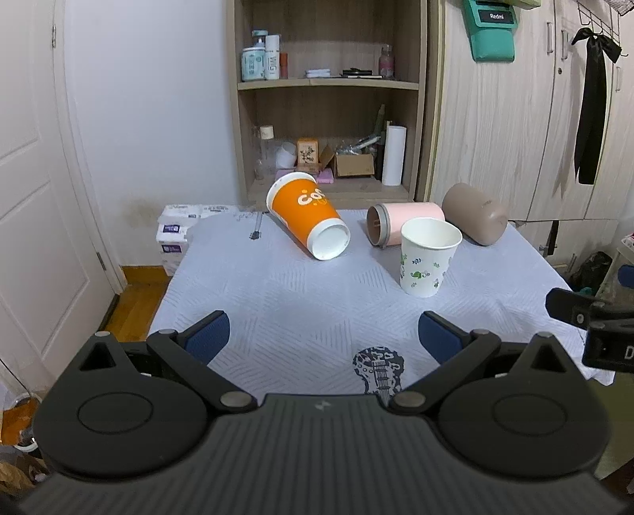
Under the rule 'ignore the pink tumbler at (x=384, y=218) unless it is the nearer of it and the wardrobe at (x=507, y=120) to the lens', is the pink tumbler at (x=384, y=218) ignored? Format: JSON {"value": "no"}
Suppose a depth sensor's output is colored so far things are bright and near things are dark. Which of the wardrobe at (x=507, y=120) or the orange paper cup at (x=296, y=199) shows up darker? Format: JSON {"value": "the orange paper cup"}
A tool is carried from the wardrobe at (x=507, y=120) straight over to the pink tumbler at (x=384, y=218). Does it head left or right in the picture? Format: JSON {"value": "left"}
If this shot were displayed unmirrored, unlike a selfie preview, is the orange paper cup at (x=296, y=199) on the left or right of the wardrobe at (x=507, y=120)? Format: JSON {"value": "left"}
